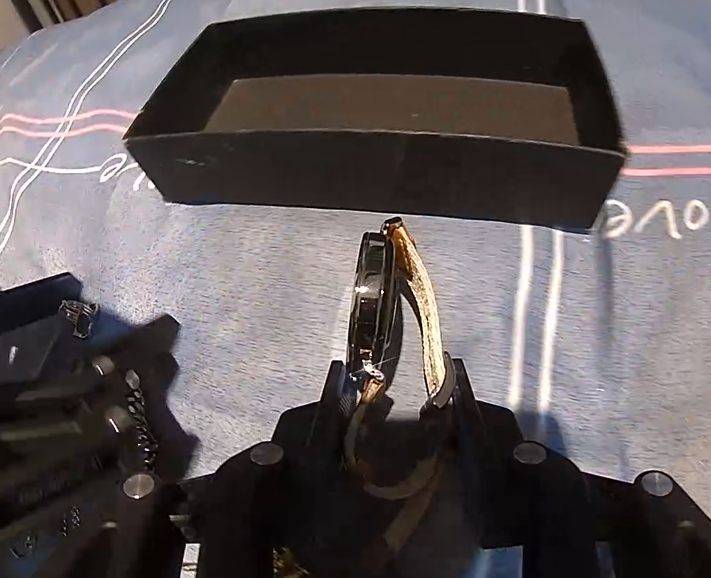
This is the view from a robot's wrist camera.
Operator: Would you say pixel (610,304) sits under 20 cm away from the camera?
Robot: Yep
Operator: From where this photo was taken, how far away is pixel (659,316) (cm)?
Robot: Roughly 12.3 cm
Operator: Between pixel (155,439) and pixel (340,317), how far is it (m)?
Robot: Roughly 0.083 m
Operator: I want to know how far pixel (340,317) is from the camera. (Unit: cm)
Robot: Roughly 15.1 cm
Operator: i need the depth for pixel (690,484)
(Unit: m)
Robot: Roughly 0.095 m
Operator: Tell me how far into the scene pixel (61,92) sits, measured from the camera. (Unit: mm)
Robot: Roughly 266 mm
